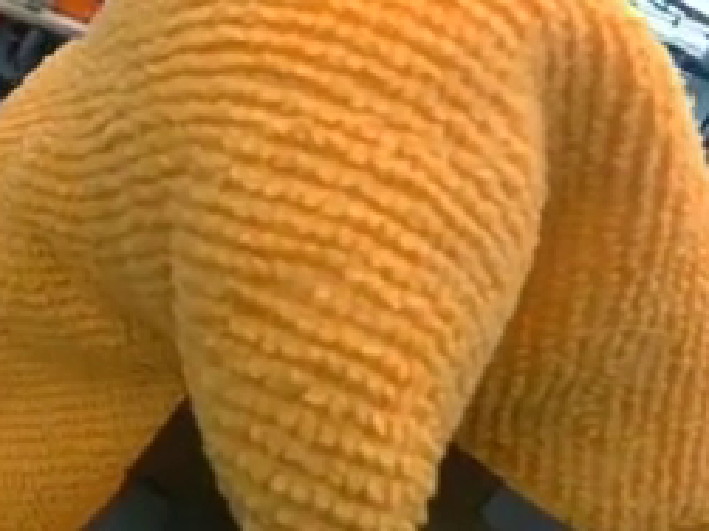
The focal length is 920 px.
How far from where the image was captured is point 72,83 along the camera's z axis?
8.9 cm

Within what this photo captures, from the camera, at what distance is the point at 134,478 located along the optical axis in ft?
0.241

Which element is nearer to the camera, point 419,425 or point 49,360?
point 419,425

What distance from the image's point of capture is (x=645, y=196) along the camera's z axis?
0.092m

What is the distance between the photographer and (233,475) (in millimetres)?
71

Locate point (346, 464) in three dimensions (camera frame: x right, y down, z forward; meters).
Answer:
(-0.001, 0.015, 0.070)

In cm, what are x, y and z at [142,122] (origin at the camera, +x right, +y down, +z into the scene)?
(-1.9, -1.3, 8.0)

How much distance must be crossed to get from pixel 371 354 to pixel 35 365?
4.3 cm

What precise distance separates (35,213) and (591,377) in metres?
0.060

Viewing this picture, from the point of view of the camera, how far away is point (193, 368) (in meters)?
0.075

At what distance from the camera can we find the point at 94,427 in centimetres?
9.6

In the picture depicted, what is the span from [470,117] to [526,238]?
0.042ft

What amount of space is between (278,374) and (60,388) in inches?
1.45

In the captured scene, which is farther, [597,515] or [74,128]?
[597,515]

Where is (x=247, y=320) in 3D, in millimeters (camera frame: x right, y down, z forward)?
(-9, 4, 73)

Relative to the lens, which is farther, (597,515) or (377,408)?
(597,515)

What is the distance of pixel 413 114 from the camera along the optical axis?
0.076m

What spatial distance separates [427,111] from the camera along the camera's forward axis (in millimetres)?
77

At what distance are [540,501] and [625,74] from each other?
0.155ft

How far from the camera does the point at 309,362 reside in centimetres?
7.1
